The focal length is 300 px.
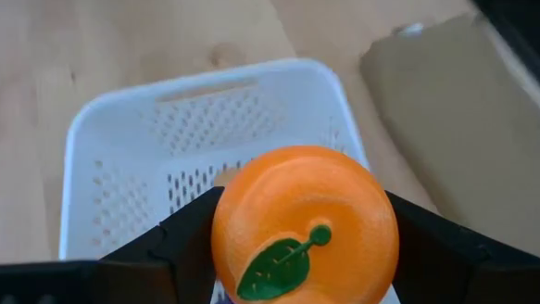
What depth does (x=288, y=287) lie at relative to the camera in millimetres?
71

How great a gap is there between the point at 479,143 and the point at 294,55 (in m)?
0.169

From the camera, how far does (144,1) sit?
0.307 m

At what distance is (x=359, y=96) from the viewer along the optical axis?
257 millimetres

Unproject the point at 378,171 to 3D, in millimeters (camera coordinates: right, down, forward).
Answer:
(84, 15, 231)

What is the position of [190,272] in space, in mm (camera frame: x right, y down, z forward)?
(-18, 28, 69)

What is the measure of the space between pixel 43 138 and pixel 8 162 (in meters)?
0.032

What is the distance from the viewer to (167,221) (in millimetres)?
78

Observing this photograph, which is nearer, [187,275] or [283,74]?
[187,275]

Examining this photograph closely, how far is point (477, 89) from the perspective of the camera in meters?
0.237

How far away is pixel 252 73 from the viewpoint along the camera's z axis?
0.552 ft

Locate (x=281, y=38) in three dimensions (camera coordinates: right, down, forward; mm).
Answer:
(11, -108, 284)

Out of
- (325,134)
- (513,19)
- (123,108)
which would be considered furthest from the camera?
(513,19)

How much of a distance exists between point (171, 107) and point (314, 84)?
8.6 cm

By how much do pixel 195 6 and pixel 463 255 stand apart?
31.7 cm

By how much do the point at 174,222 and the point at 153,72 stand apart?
233 millimetres

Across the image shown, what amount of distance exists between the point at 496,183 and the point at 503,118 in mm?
54

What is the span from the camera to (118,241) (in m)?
0.168

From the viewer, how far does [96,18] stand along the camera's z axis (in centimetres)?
30.1

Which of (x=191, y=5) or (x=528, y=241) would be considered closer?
(x=528, y=241)

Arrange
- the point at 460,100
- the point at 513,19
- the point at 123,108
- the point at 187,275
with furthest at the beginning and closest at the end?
the point at 513,19, the point at 460,100, the point at 123,108, the point at 187,275

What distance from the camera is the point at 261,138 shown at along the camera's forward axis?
0.768 feet
